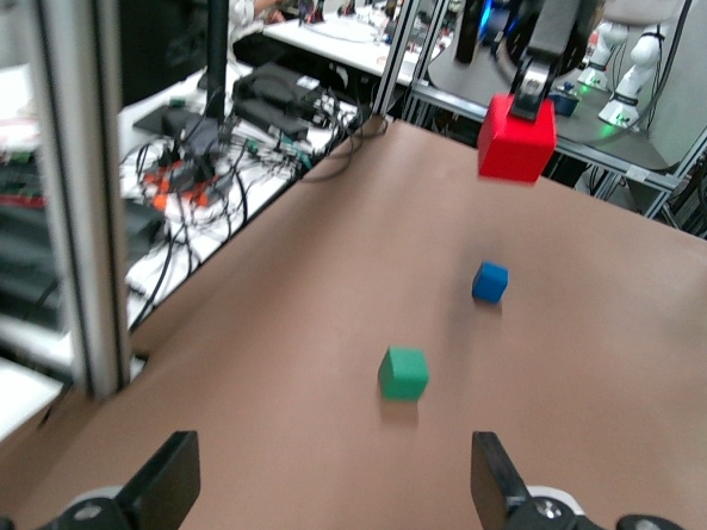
How far into the scene is the blue cube, counting from the camera? Don't use digits.
eight hundred thirty-two millimetres
